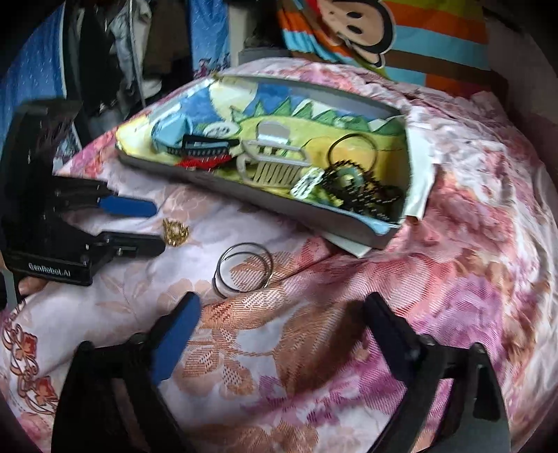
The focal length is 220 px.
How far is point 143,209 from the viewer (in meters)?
0.17

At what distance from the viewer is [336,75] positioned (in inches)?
18.29

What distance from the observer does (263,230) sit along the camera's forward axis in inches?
7.17

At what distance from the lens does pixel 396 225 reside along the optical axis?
5.20 inches

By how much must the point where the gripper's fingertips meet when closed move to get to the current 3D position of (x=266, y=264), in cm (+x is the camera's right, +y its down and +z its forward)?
(-1.2, -1.4, 3.7)

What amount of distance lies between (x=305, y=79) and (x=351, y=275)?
0.42 meters

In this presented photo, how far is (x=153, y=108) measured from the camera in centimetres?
37.9

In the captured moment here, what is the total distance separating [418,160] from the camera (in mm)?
220

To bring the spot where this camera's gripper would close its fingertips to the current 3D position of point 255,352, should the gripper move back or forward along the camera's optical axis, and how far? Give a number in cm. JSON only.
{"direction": "back", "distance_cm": 3.1}

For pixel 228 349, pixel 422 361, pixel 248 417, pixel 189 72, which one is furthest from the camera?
pixel 189 72

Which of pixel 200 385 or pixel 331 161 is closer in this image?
pixel 200 385

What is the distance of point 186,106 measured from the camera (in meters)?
0.29

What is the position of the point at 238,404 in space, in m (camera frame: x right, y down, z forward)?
(-0.020, 0.081, 0.077)

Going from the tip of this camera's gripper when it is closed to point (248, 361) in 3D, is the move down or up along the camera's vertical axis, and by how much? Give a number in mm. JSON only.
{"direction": "down", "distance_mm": 27}

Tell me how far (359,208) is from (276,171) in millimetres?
74

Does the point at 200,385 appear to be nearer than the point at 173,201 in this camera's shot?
Yes

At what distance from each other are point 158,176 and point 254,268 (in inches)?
6.15

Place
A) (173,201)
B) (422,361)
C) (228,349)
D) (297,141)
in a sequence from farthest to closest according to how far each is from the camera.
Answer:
(297,141), (173,201), (228,349), (422,361)

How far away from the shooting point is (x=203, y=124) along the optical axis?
0.871 ft

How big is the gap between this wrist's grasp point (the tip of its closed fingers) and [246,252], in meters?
0.06

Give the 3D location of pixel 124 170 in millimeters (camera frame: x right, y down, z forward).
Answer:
(-212, -88, 224)

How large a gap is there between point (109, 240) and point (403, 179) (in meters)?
0.25

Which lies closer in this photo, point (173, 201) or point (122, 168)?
point (173, 201)

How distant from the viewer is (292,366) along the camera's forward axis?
9.1cm

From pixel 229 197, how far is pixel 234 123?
0.457ft

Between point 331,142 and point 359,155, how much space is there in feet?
0.13

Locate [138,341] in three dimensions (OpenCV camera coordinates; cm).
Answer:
(-5.6, 4.2, 6.3)
